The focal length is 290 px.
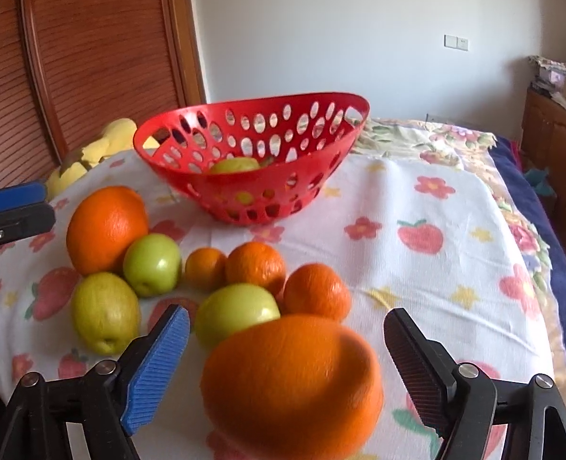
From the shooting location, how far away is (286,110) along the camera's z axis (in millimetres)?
379

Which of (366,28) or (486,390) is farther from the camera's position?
(366,28)

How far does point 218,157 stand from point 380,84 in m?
1.851

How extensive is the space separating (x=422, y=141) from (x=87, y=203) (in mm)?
1196

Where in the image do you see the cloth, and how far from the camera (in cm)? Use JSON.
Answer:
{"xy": [437, 200], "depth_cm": 30.6}

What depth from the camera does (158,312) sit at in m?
0.218

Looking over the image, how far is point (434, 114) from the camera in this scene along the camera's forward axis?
1767 mm

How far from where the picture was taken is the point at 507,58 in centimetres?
127.2

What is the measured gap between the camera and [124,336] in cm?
17.1

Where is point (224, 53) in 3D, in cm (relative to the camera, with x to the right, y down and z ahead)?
(-46.6, -140.0, 198.9)

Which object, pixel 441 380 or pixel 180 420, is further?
pixel 180 420

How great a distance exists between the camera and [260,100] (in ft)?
1.251

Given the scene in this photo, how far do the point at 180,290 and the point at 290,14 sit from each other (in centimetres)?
211.6

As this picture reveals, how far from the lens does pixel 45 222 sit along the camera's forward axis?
0.430 feet

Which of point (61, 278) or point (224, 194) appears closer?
point (224, 194)

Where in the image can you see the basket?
(332, 137)

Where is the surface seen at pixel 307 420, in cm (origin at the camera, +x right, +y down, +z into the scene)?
(0.9, 6.8, 8.9)

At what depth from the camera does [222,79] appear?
2149 mm

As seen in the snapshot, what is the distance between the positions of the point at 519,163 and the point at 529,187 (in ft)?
0.821
